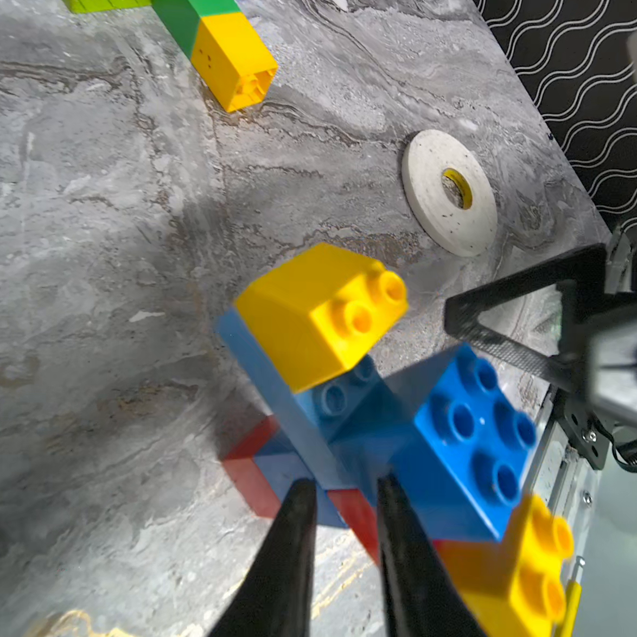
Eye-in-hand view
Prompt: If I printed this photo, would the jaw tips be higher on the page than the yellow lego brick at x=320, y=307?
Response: no

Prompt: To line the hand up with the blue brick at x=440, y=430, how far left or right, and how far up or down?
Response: 2.1 cm right, then 2.3 cm up

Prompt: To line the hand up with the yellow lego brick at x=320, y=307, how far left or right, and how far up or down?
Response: 0.7 cm left, then 4.5 cm up

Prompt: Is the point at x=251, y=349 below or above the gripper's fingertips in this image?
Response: above

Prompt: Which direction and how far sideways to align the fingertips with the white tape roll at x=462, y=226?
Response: 10.2 cm right

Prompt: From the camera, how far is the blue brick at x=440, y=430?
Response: 8.6 cm

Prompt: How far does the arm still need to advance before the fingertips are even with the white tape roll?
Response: 25.9 cm

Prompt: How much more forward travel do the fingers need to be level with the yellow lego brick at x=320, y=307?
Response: 1.6 cm

